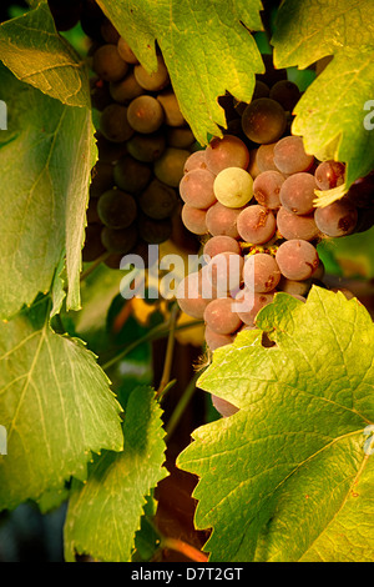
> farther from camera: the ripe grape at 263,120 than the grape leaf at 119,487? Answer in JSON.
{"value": false}
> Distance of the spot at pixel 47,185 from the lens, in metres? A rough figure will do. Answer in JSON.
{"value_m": 0.35}
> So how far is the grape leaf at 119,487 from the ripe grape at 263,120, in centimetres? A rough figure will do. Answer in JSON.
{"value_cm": 15}
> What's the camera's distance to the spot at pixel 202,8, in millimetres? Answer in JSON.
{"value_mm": 279}
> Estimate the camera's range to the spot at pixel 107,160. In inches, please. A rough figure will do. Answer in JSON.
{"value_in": 14}
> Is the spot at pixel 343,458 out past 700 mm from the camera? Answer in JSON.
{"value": false}
